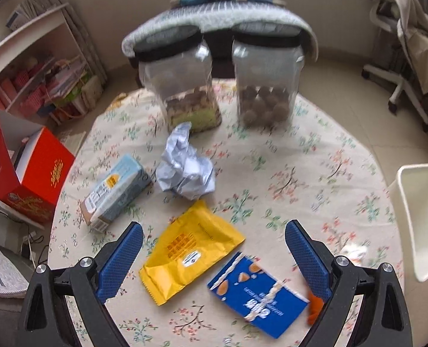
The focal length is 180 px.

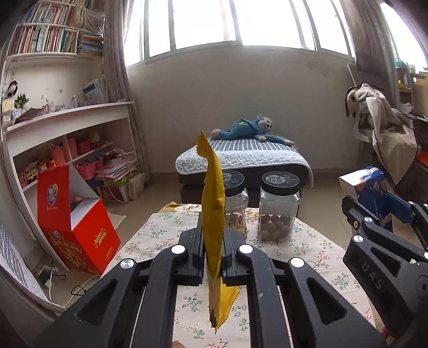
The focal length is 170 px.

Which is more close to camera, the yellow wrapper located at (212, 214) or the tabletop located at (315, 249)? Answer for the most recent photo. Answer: yellow wrapper
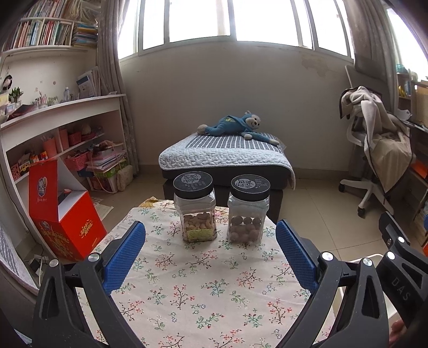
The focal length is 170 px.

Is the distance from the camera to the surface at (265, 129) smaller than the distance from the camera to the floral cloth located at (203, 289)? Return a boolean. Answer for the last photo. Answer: false
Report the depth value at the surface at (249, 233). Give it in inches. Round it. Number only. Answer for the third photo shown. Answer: 14
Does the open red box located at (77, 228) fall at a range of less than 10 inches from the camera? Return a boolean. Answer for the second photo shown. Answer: false
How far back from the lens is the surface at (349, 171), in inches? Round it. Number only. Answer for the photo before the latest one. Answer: 43
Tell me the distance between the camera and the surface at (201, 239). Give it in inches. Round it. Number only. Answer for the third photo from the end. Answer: 8
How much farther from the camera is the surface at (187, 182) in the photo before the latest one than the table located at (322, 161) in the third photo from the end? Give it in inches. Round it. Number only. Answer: 19
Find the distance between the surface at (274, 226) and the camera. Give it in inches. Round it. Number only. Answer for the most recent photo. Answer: 18
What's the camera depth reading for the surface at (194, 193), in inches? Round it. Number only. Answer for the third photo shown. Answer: 13
